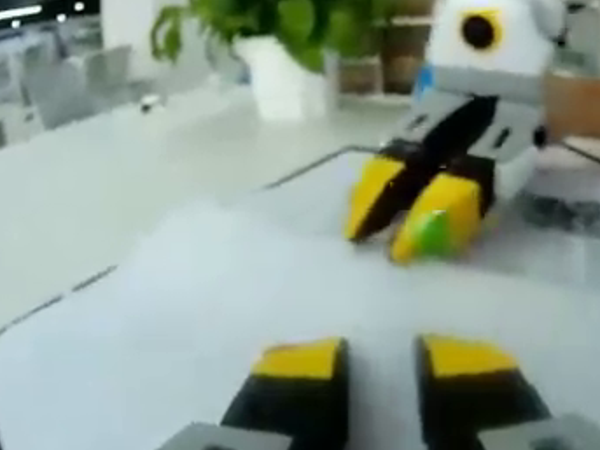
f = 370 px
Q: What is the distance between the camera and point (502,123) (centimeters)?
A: around 18.3 centimeters
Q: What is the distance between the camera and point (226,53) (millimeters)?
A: around 528 millimeters
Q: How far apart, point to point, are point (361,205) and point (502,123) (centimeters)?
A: around 9.6 centimeters
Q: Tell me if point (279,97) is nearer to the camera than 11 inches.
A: no
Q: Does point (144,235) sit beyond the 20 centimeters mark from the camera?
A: yes
